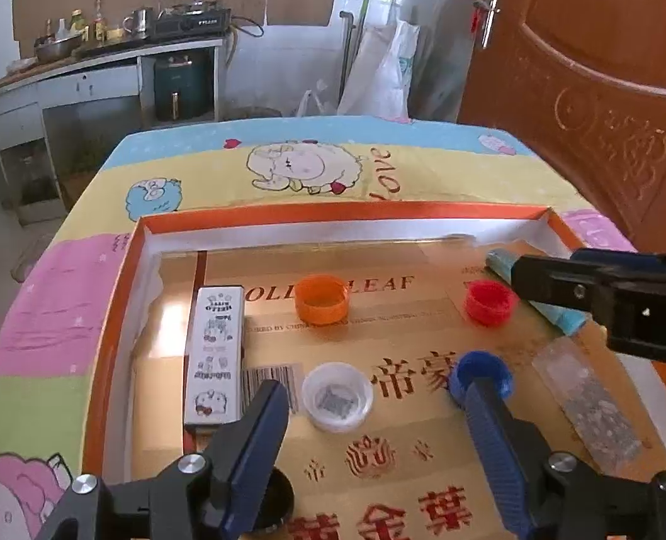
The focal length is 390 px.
### Depth check: which is nearer the camera, the shallow orange-rimmed box at (123, 327) or the black cap at (274, 500)? Use a full sentence.
Between the shallow orange-rimmed box at (123, 327) and the black cap at (274, 500), the one closer to the camera is the black cap.

### Give me the depth of the spot at pixel (90, 452). Answer in inches. Round it. Answer in a sentence.
The distance from the camera to the spot at pixel (90, 452) comes out to 5 in.

### Relative to the camera, is the white cartoon-print case at (214, 358) farther off than the spot at pixel (184, 33)? Answer yes or no.
no

### Tell me whether the spot at pixel (405, 212) is closer to the camera than the spot at pixel (230, 78). Answer yes or no.
yes

